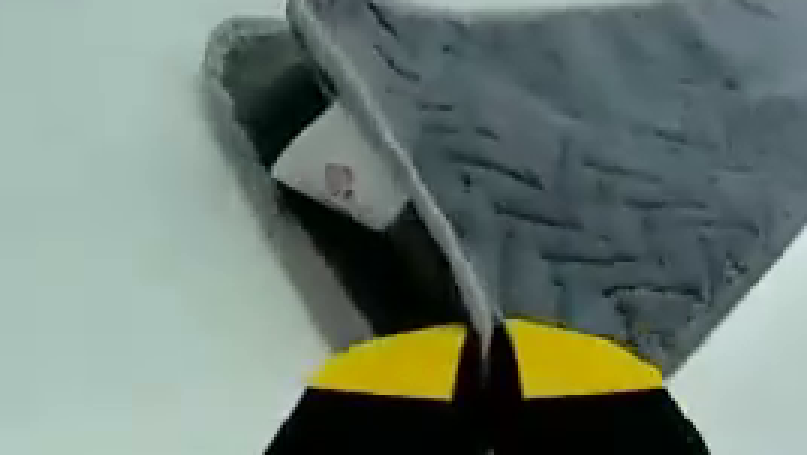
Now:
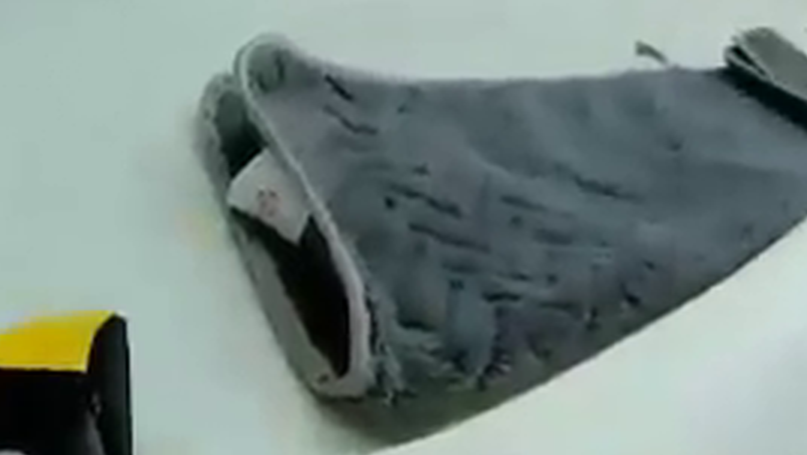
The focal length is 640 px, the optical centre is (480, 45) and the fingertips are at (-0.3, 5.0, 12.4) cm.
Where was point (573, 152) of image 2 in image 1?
[637, 96]
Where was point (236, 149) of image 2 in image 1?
[273, 111]
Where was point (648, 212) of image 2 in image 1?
[724, 161]
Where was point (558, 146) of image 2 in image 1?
[620, 90]
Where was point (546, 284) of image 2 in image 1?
[656, 264]
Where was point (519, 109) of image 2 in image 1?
[571, 48]
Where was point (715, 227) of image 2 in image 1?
[788, 175]
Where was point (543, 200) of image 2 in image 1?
[624, 159]
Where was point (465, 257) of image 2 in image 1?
[559, 235]
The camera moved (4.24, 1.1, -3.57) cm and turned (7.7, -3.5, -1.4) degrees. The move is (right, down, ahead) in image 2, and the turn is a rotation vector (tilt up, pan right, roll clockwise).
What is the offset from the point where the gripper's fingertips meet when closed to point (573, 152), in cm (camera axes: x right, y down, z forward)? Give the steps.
In image 1: (637, 96)
Lens distortion: small
Without the rotation = (637, 96) rotated by (-7.7, 3.5, 1.4) degrees = (680, 190)
Disparity in x = 680 − 573 = 107 px
Pixels from centre = 680 − 480 = 200 px
Depth = (focal length × move right − pixels from centre × move ahead) / disparity = (640 × 4.24 − 200 × (-3.57)) / 107 = (2713.6 − (-714)) / 107 = 3427.6 / 107 = 32.0 cm
Right of the camera = (x − centre x) × depth / focal length = (573 − 480) × 32.0 / 640 = 4.7 cm
Down from the camera = (y − centre y) × depth / focal length = (152 − 45) × 32.0 / 640 = 5.3 cm
From the fingertips = (right, down, depth) − fingertips = (4.7, 5.3, 32.0) − (-0.3, 5.0, 12.4) = (5.0, 0.3, 19.6) cm
Would the fingertips close on that exact spot? no
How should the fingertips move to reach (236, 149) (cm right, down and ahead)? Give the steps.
In image 1: (273, 111)
Lens distortion: too large to triangulate
Depth ≈ 21.9 cm
Right of the camera ≈ -8.9 cm
Down from the camera ≈ 3.8 cm
From the fingertips = (right, down, depth) − fingertips = (-8.9, 3.8, 21.9) − (-0.3, 5.0, 12.4) = (-8.6, -1.2, 9.5) cm
Would the fingertips close on that exact spot? no
